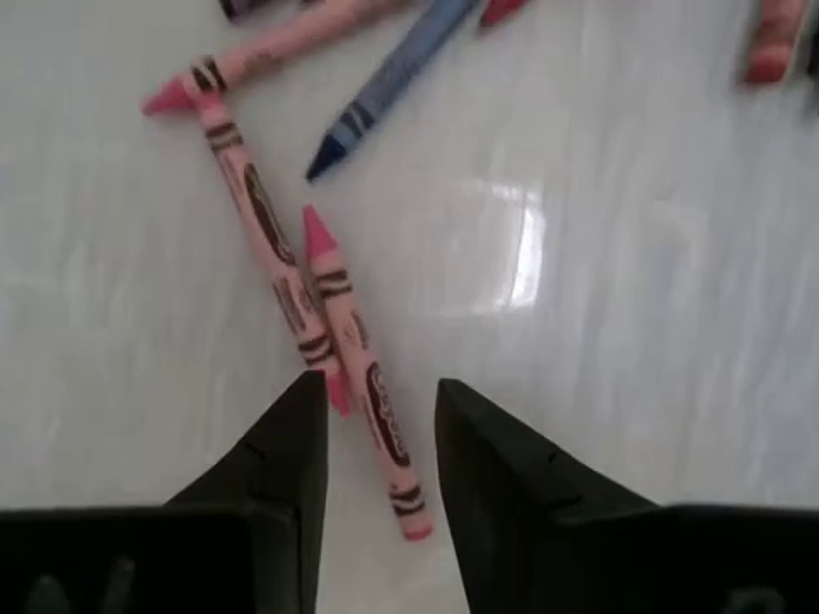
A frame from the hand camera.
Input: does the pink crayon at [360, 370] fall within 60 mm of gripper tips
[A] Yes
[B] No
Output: [A] Yes
